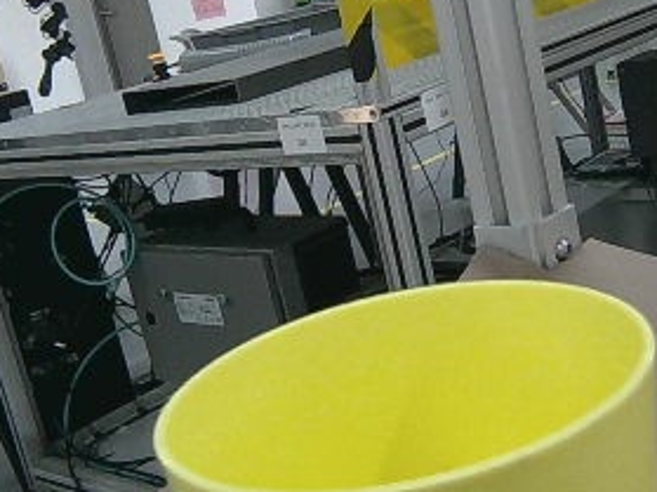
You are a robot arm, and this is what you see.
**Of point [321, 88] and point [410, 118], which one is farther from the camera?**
I'd go with point [321, 88].

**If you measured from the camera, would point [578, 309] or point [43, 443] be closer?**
Looks like point [578, 309].

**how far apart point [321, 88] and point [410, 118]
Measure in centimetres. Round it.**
Somewhere around 29 cm.

